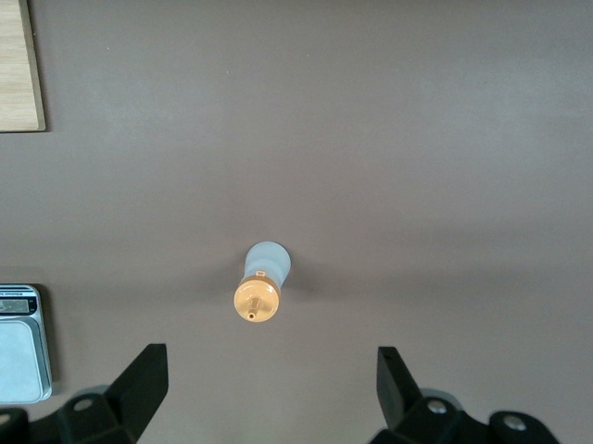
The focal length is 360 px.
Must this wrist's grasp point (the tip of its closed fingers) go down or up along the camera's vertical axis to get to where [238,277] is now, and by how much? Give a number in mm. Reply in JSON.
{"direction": "down", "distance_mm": 28}

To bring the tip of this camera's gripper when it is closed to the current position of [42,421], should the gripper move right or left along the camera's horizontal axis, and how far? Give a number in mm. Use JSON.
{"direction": "left", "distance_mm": 66}

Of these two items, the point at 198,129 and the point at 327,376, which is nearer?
the point at 198,129

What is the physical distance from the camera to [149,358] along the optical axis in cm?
13.4

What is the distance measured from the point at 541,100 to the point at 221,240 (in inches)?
20.59

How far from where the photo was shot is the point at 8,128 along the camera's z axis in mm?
529

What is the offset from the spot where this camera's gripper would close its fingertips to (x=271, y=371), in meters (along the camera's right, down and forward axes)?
(-0.036, 0.192, 0.444)

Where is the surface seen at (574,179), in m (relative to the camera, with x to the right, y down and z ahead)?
(0.421, -0.067, 0.541)

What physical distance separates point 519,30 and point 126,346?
78.0 centimetres

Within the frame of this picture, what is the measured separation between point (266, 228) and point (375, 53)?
0.995 feet

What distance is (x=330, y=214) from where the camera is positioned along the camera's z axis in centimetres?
55.6

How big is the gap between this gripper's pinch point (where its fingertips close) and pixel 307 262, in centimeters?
40.8

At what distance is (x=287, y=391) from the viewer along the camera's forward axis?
61.5cm

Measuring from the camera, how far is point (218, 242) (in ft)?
1.861

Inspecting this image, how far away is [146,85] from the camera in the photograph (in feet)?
1.720

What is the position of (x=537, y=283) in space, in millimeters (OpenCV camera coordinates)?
(385, 97, 572)

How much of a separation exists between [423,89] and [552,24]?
19.6 cm

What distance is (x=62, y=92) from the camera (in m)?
0.528

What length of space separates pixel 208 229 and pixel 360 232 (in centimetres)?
23.8

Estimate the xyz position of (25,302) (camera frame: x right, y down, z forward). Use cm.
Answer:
(-43.8, 12.8, 56.9)

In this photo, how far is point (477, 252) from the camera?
1.851 feet

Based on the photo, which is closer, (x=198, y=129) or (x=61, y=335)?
(x=198, y=129)

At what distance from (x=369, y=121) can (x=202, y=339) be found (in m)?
0.440

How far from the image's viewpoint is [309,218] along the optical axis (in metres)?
0.558
